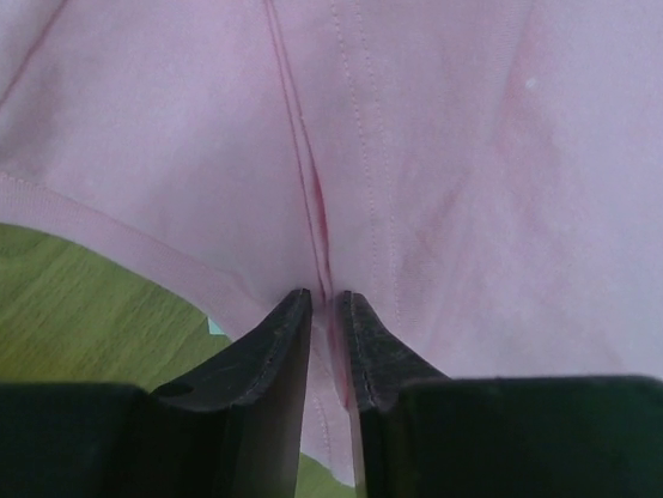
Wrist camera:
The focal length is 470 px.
How far would I have to move to get from the spot at (x=564, y=161) to the spot at (x=58, y=84) in a straight line? (Unit: metres) Roughly is fine. Leave out the unit.

0.15

distance camera the spot at (x=581, y=348)
(Unit: metres) Roughly is fine. Leave out the unit.

0.17

Does the spot at (x=58, y=84) fall at a range of less than 0.06 metres from the camera? Reply YES or NO.

NO

